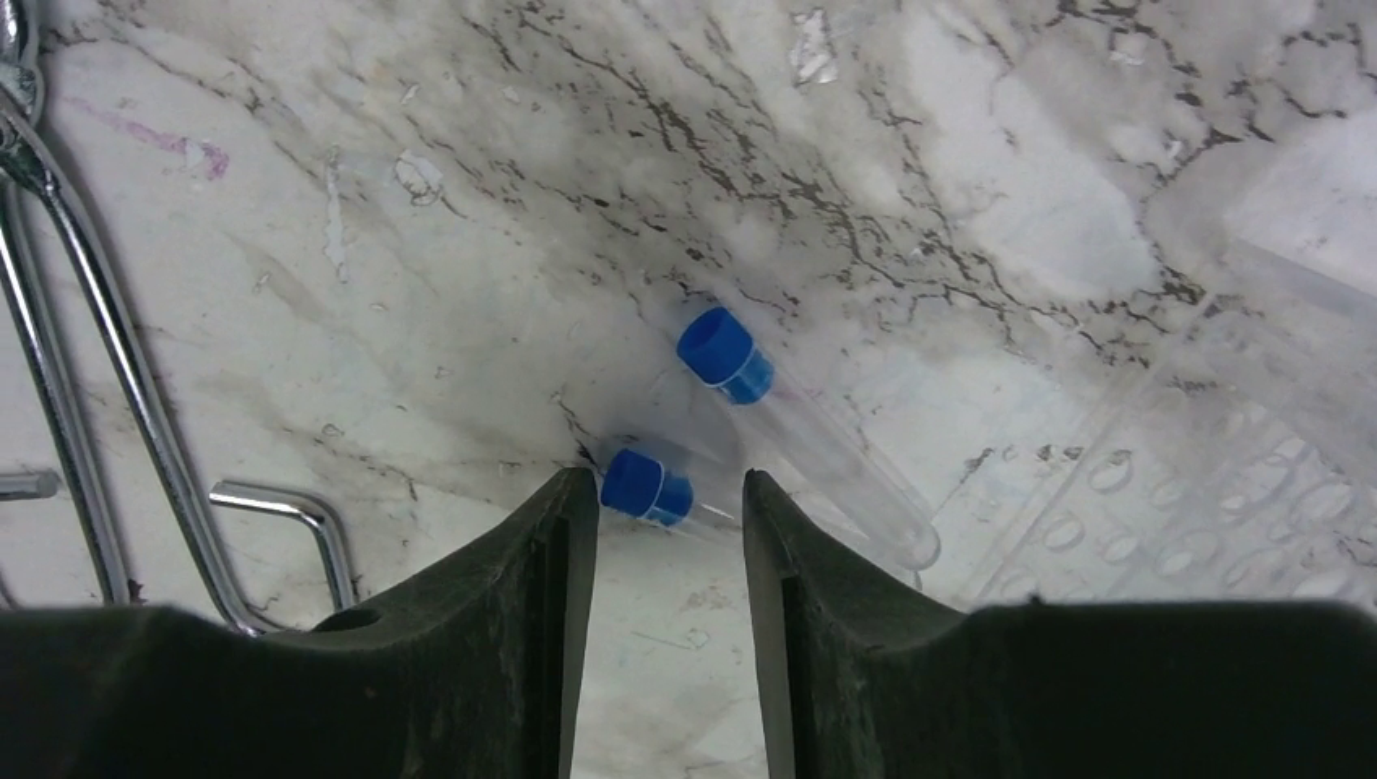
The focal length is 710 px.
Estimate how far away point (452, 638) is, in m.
0.065
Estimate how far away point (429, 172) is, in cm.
11.8
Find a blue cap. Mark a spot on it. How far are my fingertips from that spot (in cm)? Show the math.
Where the fingertips would meet: pixel (667, 483), depth ~ 14.9 cm
Blue cap: pixel (720, 352), depth ~ 13.1 cm
Forward = object depth - fingertip depth = 13.1 - 14.9 = -1.8 cm
Right of the fingertips ~ 1.0 cm
Down from the fingertips ~ -2.6 cm
Distance = sqrt(forward**2 + right**2 + down**2) = sqrt((-1.8)**2 + 1.0**2 + (-2.6)**2) = 3.3 cm
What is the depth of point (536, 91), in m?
0.114
